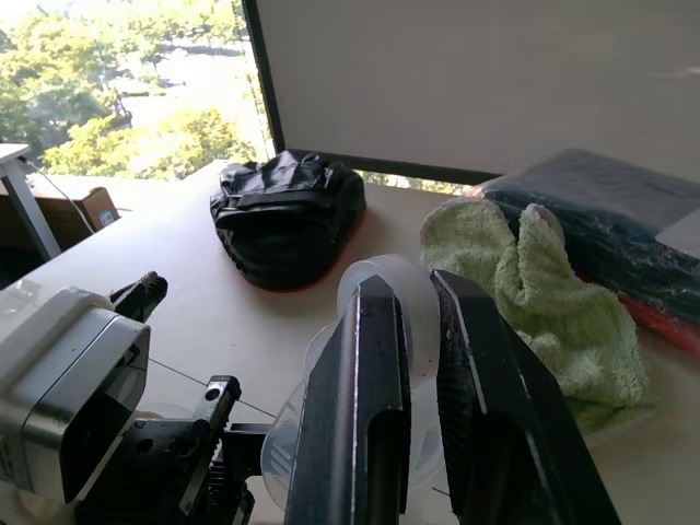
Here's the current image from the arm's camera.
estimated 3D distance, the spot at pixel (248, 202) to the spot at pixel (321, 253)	9.8 cm
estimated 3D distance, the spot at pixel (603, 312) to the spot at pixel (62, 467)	36.0 cm
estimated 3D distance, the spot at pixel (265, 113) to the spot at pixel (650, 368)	72.6 cm
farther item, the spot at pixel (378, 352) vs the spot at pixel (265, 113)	The spot at pixel (265, 113)
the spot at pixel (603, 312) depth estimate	33.9 cm
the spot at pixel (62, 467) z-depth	10.8 cm
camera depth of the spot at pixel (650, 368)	33.4 cm
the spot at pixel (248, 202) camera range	48.2 cm
